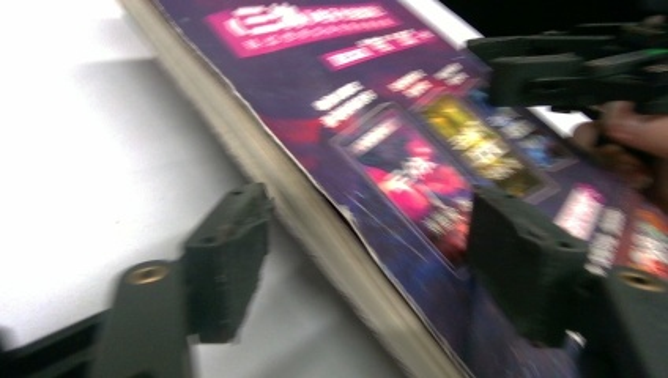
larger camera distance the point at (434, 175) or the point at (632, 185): the point at (632, 185)
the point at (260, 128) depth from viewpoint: 133 millimeters
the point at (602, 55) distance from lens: 207 millimeters
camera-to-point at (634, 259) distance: 155 millimeters
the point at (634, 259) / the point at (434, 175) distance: 103 millimeters
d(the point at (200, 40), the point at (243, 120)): 44 millimeters
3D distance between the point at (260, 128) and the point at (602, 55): 214 millimeters
